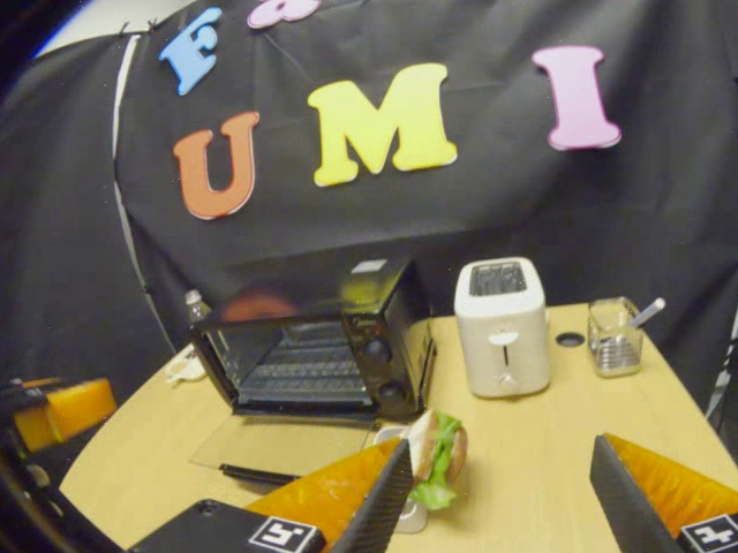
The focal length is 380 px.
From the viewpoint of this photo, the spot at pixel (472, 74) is 69.8 centimetres away.
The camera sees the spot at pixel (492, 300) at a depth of 47.2 centimetres.
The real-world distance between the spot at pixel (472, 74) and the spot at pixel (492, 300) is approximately 60.8 centimetres.
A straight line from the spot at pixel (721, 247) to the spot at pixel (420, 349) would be 76.4 centimetres long.
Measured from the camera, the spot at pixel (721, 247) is 56.3 centimetres away.
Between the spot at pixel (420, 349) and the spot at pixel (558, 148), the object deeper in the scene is the spot at pixel (558, 148).
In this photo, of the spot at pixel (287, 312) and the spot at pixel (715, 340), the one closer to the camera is the spot at pixel (287, 312).
